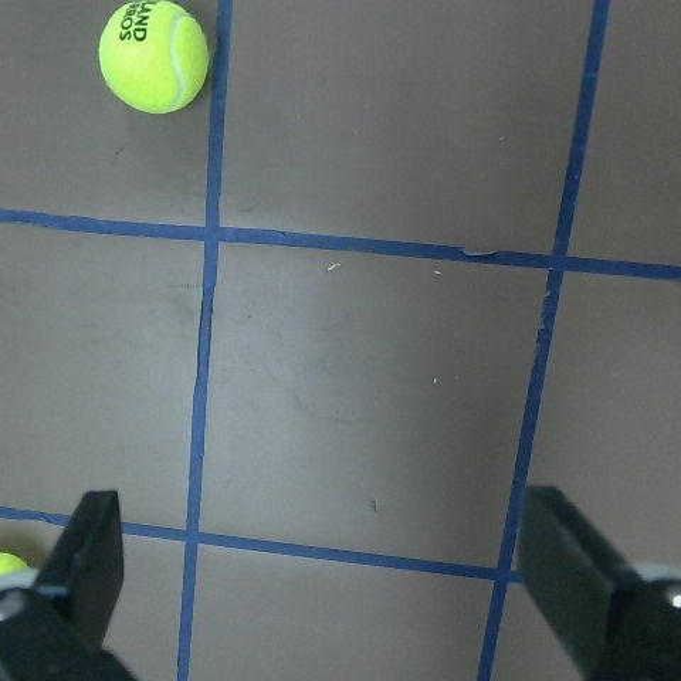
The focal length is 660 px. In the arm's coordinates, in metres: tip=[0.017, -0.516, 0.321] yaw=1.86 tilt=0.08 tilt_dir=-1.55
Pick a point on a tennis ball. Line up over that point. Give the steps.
Tennis ball: at (152, 50)
Going straight down, the gripper lands at: (334, 310)
Gap right in the picture ≈ -0.103 m
Gap up in the picture ≈ 0.162 m
Picture right, in the arm's axes = (cos(yaw), sin(yaw)) = (cos(1.86), sin(1.86)) = (-0.285, 0.958)
Picture up, in the arm's axes = (-sin(yaw), cos(yaw)) = (-0.958, -0.285)
Move = gap right * picture right + gap up * picture up = -0.103 * (-0.285, 0.958) + 0.162 * (-0.958, -0.285) = (-0.126, -0.145) m
Goal = tip + move = (0.017, -0.516) + (-0.126, -0.145) = (-0.109, -0.661) m
Length of the move = sqrt((-0.126)^2 + (-0.145)^2) = 0.192 m
Already lined up (within 0.02 m)? 0.192 >= 0.02, so no
